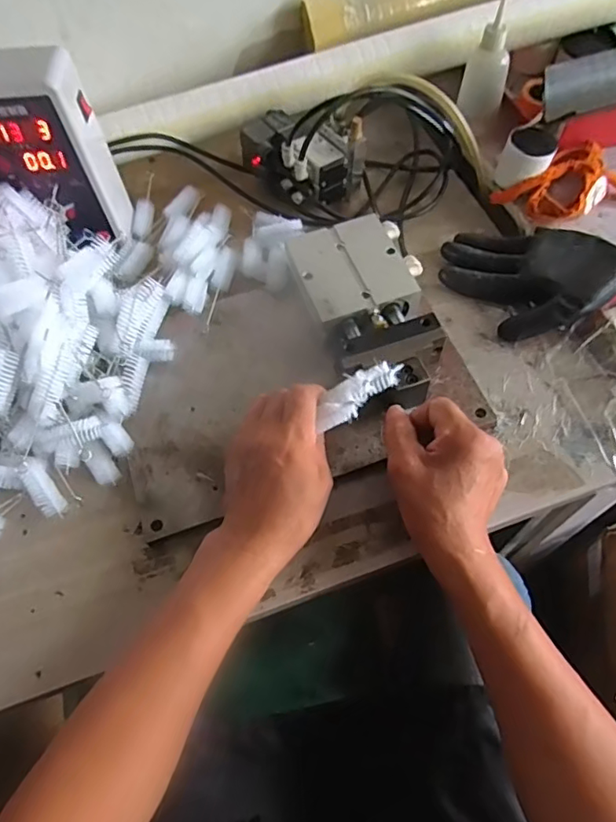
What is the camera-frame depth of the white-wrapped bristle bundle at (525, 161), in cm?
55.8
